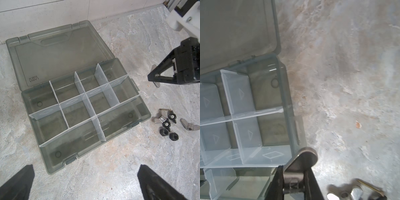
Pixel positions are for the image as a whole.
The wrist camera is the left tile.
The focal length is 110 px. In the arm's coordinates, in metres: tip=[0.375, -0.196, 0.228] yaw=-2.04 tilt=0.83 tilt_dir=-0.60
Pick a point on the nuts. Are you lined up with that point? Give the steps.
Nuts: at (165, 124)
Spot straight below the gripper: (73, 158)
Offset right in the image ~ 0.295 m
Offset up in the image ~ 0.089 m
Image right, in the arm's axes = (cos(yaw), sin(yaw)) = (cos(-2.04), sin(-2.04)) = (-0.452, -0.892)
Image up, in the arm's axes = (-sin(yaw), cos(yaw)) = (0.892, -0.452)
Move = offset right * image right + offset up * image up = 0.295 * (-0.452, -0.892) + 0.089 * (0.892, -0.452) = (-0.054, -0.303) m
Goal = tip + move = (0.375, -0.196) + (-0.054, -0.303) = (0.321, -0.499) m
Distance to move = sqrt((-0.054)**2 + (-0.303)**2) = 0.308 m
Lined up (within 0.02 m)? 0.308 >= 0.02, so no
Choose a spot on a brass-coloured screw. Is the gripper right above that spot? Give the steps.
Brass-coloured screw: at (165, 109)
Spot straight below the gripper: (73, 158)
Offset right in the image ~ 0.306 m
Offset up in the image ~ 0.136 m
Image right, in the arm's axes = (cos(yaw), sin(yaw)) = (cos(-2.04), sin(-2.04)) = (-0.452, -0.892)
Image up, in the arm's axes = (-sin(yaw), cos(yaw)) = (0.892, -0.452)
Move = offset right * image right + offset up * image up = 0.306 * (-0.452, -0.892) + 0.136 * (0.892, -0.452) = (-0.017, -0.334) m
Goal = tip + move = (0.375, -0.196) + (-0.017, -0.334) = (0.358, -0.530) m
Distance to move = sqrt((-0.017)**2 + (-0.334)**2) = 0.334 m
Lined up (within 0.02 m)? 0.334 >= 0.02, so no
